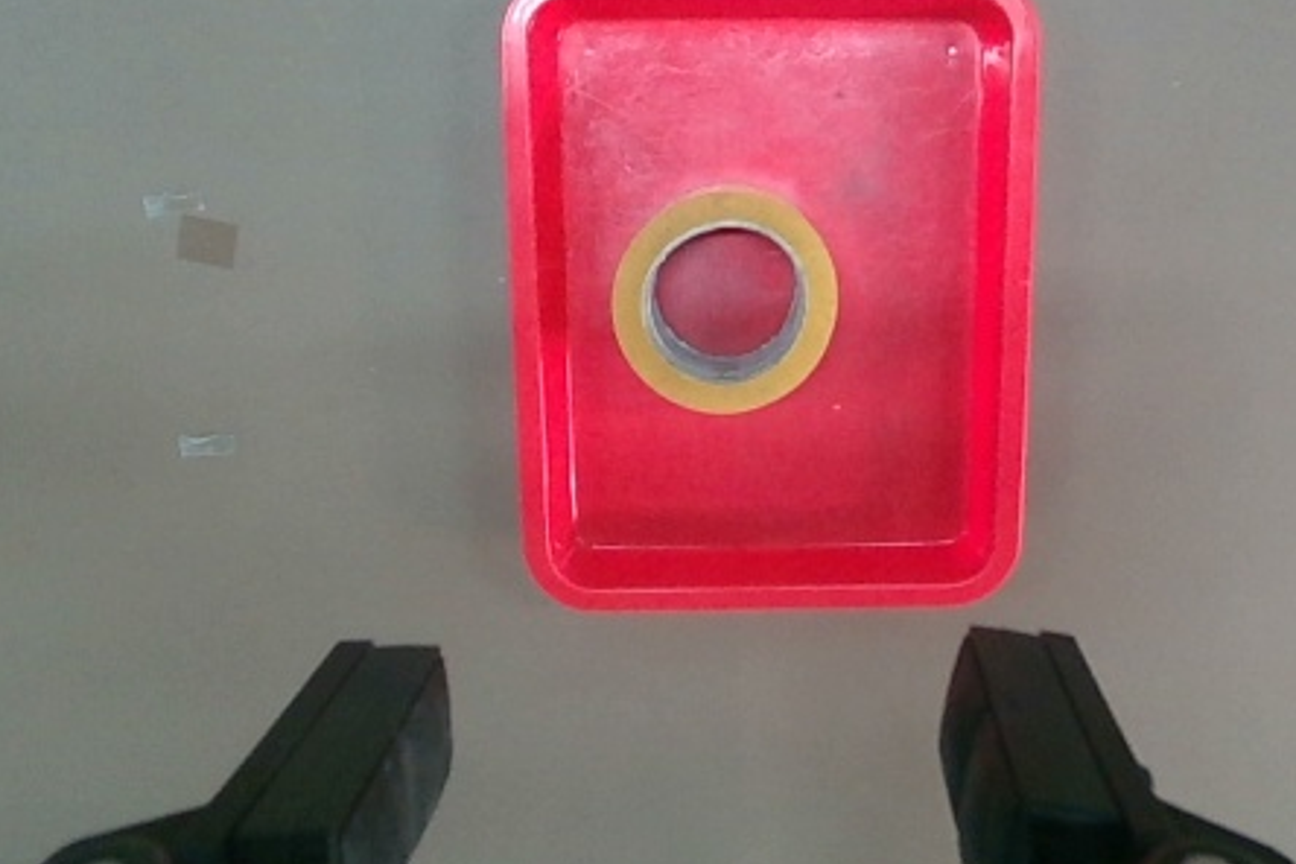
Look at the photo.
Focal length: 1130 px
If the arm's fingers were set just wide enough for the red tray @ <774, 164>, would they be too wide for the tape?
Yes.
Which would you need a bigger bag to carry, the tape or the red tray @ <774, 164>?
The red tray.
